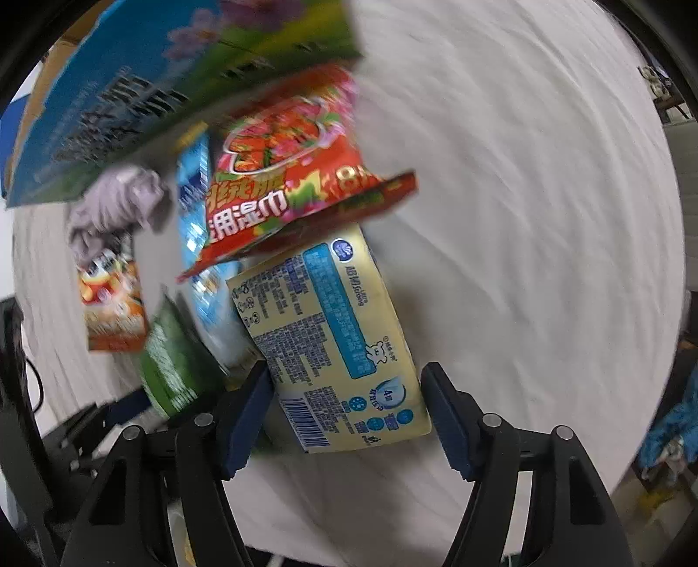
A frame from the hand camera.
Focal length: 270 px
Prompt: Need depth of the point at (481, 442) from the camera.
Response: 6.1 cm

Prompt: how far apart the point at (347, 322) and the point at (436, 383)
Response: 3.8 cm

Prompt: Distance of the point at (498, 356) relative to the point at (318, 518)?
Response: 14.9 cm

Prompt: Tell me how far into the scene the point at (333, 385) sits, measured from the camera.
Response: 9.4 cm

Prompt: Work out how far the point at (498, 356) is from the camera's viewpoint.
Response: 9.7 cm

Prompt: What's the distance to the point at (318, 518) from the camera position?
Response: 12.9 cm

Prompt: How far does the camera sit from the point at (436, 383)?
Response: 8.8 cm

